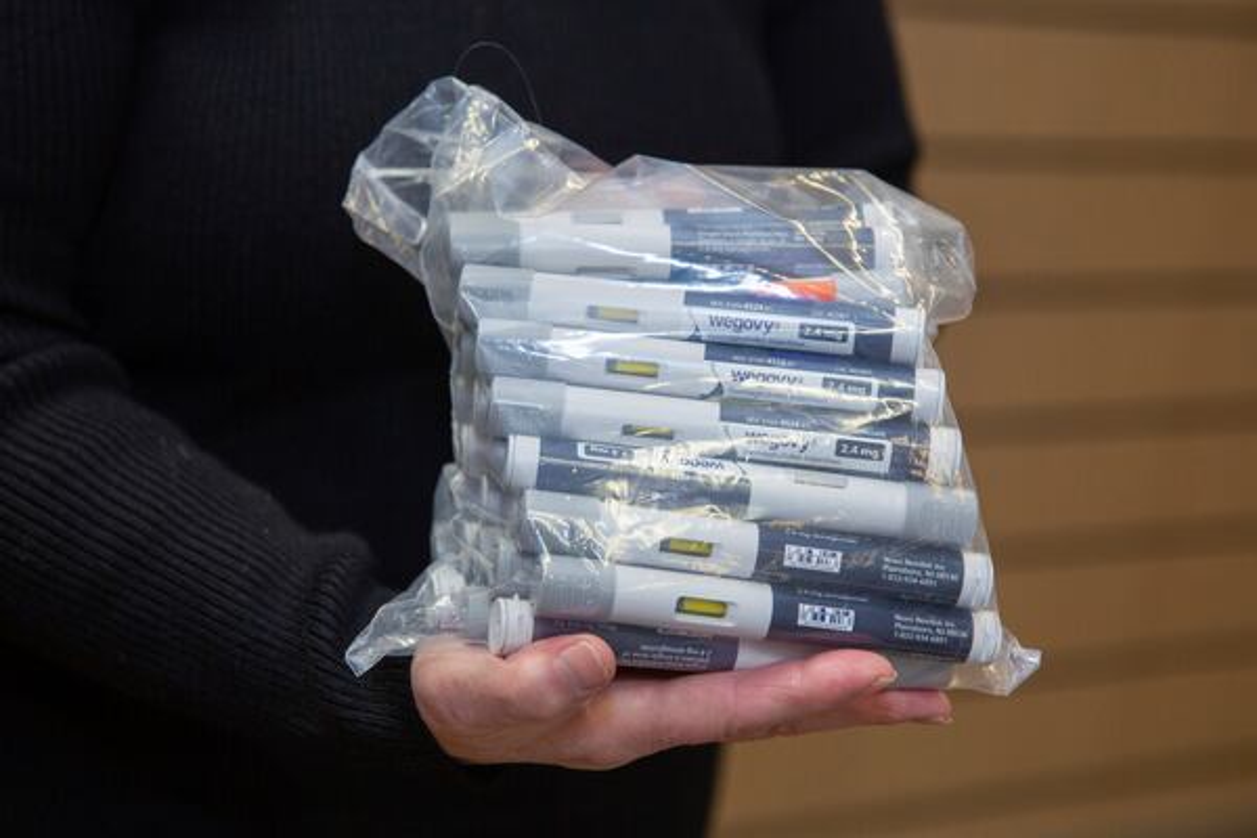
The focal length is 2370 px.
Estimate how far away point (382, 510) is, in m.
0.795
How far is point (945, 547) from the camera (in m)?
0.643
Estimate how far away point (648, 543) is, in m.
0.627
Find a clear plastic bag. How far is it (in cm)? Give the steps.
Pixel: (686, 407)
Opposite edges: (359, 162), (1038, 665)
Size in pixels = √((1038 − 359)² + (665 − 162)²) = 845 px
Real size ≈ 23.0 cm
Depth = focal length × real size ÷ size in pixels = 2370 × 23.0 ÷ 845 = 64.5 cm
